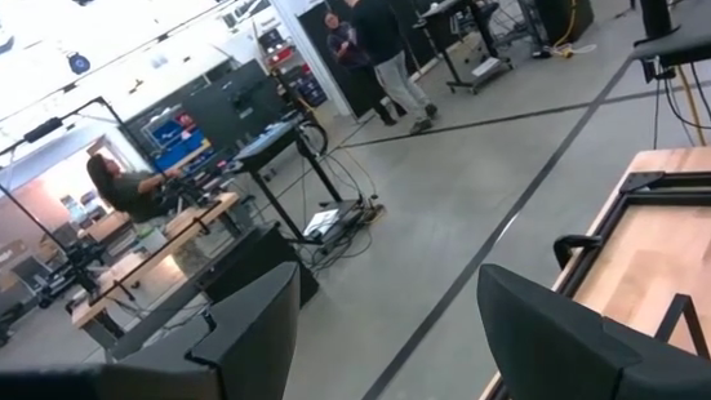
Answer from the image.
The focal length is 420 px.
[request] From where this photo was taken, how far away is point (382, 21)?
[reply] approx. 448 cm
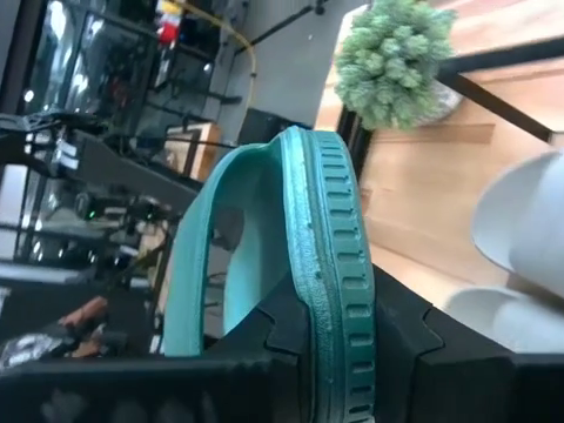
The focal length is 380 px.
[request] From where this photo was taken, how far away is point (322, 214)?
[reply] approx. 9 cm
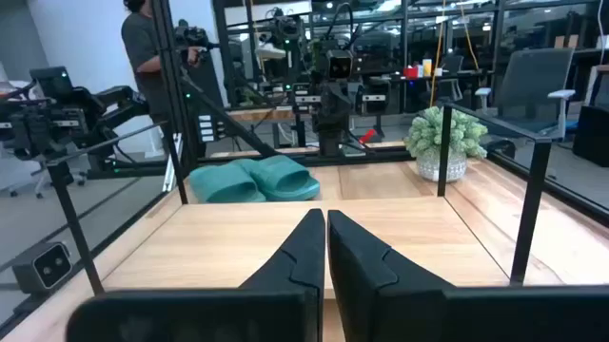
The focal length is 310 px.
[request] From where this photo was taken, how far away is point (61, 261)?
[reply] approx. 39 cm
